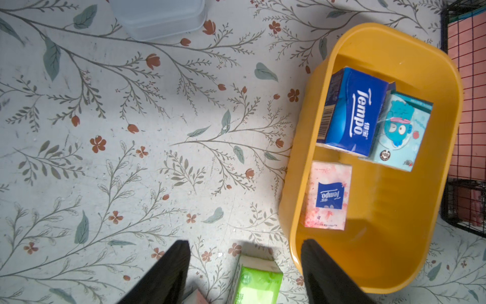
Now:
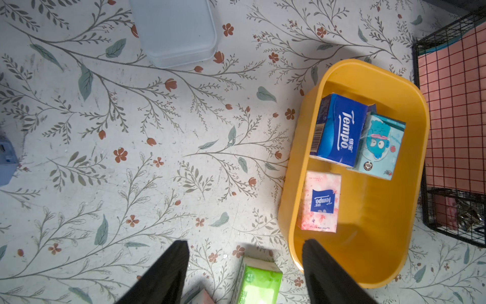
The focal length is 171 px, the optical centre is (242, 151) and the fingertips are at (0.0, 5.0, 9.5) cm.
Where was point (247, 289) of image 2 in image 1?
[243, 291]
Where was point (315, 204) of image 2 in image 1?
[321, 199]
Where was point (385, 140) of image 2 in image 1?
[407, 125]
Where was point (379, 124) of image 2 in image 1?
[401, 104]
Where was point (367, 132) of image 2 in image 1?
[386, 115]
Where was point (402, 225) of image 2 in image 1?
[422, 223]
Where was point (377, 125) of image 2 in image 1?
[399, 106]
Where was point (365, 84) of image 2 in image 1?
[385, 57]
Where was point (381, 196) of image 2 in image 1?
[398, 190]
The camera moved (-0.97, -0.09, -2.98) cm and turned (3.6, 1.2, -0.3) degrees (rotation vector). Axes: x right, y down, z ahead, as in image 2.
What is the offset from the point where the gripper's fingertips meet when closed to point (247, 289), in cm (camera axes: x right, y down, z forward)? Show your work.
Match in image 1: (243, 291)
Lens distortion: small
Without the rotation = (243, 291) rotated by (-3.6, -1.2, 0.3) degrees = (239, 310)
Parallax in y = 310 - 289 = 21 px
Pixels from centre = 310 - 151 = 159 px
Depth = (focal length · move down - pixels from centre · move ahead) / parallax = (171 · (-0.09) - 159 · (-2.98)) / 21 = (-15.39 - (-473.82)) / 21 = 458.43 / 21 = 21.8 cm
Right of the camera ≈ 0.6 cm
Down from the camera ≈ 16.4 cm
From the fingertips = (right, down, depth) - fingertips = (0.6, 16.4, 21.8) - (0.0, 5.0, 9.5) = (0.6, 11.4, 12.3) cm
Between the fingers? no
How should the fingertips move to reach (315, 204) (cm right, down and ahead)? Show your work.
Match in image 1: (321, 199)
Lens distortion: small
Without the rotation = (321, 199) rotated by (-3.6, -1.2, 0.3) degrees = (318, 211)
Parallax in y = 211 - 204 = 7 px, too small to triangulate
Depth by eye ≈ 22.4 cm
Right of the camera ≈ 9.6 cm
Down from the camera ≈ 6.5 cm
From the fingertips = (right, down, depth) - fingertips = (9.6, 6.5, 22.4) - (0.0, 5.0, 9.5) = (9.6, 1.5, 12.9) cm
Between the fingers? no
